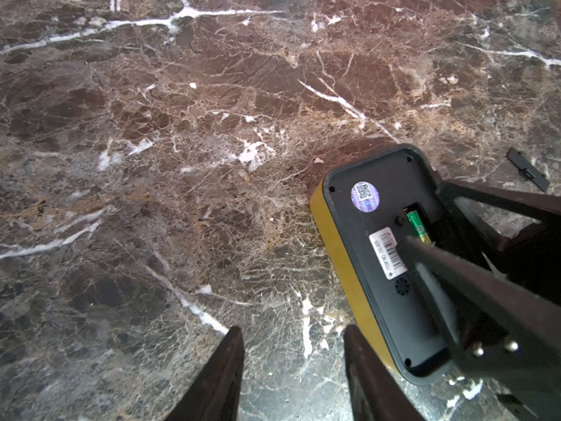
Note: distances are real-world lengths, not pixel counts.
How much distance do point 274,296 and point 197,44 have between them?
0.237m

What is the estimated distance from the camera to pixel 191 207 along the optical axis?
0.196m

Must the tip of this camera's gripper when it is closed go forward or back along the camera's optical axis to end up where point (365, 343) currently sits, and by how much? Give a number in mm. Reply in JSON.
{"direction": "back", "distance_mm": 17}

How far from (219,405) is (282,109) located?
218 millimetres

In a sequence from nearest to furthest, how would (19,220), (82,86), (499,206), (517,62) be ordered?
(499,206)
(19,220)
(82,86)
(517,62)

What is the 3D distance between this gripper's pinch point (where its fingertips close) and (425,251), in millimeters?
89

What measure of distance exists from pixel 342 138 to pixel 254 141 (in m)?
0.087

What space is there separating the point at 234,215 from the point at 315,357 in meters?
0.121

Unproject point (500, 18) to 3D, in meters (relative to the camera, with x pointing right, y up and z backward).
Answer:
(0.318, 0.259, -0.318)

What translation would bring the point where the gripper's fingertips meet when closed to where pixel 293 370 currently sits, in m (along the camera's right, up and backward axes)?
(0.006, -0.062, -0.080)

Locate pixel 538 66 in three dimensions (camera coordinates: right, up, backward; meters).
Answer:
(0.356, 0.186, -0.303)

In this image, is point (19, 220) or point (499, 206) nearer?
point (499, 206)

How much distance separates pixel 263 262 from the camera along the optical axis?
193 mm

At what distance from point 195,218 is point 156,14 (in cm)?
20.3

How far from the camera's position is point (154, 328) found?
172 mm

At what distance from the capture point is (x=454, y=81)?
0.274 m

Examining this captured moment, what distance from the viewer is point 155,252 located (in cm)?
18.5

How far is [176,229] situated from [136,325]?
67 millimetres

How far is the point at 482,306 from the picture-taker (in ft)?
0.357

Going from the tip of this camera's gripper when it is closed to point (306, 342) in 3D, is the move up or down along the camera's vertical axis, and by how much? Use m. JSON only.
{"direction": "down", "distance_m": 0.047}

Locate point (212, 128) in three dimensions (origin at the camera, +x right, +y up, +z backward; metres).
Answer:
(-0.061, 0.070, -0.216)

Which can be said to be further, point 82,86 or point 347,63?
point 347,63

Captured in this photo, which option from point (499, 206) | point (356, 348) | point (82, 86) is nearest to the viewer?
point (356, 348)

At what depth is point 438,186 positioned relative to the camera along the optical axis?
173 mm

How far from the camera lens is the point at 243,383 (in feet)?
0.560

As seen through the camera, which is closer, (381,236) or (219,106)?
(381,236)

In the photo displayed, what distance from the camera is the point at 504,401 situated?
124 millimetres
